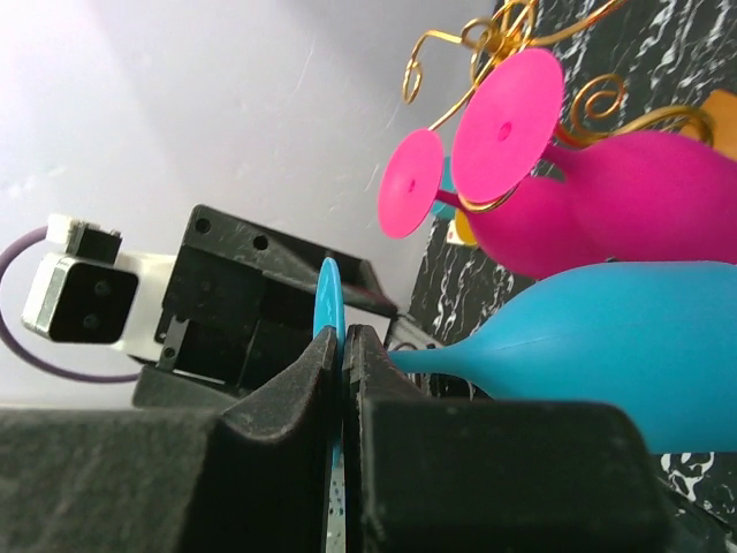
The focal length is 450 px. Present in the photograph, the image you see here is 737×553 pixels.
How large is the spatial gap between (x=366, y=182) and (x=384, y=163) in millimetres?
53

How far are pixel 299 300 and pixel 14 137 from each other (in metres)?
0.69

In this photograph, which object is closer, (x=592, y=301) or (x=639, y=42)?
(x=592, y=301)

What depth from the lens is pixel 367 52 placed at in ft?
2.77

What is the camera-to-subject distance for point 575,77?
25.70 inches

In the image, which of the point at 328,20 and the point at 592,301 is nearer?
the point at 592,301

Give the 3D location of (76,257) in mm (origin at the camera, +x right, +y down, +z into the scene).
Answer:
(-145, -12, 223)

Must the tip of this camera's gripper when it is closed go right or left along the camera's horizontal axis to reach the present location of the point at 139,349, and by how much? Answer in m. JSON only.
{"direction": "left", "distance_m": 0.120}

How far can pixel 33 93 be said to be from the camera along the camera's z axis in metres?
0.68

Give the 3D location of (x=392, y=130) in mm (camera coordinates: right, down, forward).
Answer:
(45, -298, 898)

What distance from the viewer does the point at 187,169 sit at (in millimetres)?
781

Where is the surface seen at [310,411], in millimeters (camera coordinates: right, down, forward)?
(-10, 22, 76)

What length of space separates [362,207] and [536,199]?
61.8cm

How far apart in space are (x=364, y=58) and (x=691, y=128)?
0.58 meters

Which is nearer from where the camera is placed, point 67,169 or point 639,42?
point 639,42

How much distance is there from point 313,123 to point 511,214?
2.008ft

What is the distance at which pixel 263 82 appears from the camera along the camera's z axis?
791 mm

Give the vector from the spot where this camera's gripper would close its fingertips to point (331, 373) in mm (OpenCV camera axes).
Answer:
(-1, 6, -38)

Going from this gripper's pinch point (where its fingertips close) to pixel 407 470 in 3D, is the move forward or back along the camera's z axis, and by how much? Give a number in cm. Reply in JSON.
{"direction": "back", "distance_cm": 11.4}

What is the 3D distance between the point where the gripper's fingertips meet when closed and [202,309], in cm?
12.7

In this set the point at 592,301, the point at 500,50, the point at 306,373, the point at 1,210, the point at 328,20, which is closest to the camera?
the point at 306,373

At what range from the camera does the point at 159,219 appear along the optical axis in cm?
78.4

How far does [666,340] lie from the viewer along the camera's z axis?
140 mm

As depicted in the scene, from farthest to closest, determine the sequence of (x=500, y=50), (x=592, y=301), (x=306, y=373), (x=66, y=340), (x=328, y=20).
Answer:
(x=328, y=20) > (x=500, y=50) > (x=66, y=340) > (x=592, y=301) > (x=306, y=373)

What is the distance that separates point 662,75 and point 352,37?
0.52 metres

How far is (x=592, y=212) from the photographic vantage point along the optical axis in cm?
25.3

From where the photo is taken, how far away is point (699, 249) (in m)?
0.25
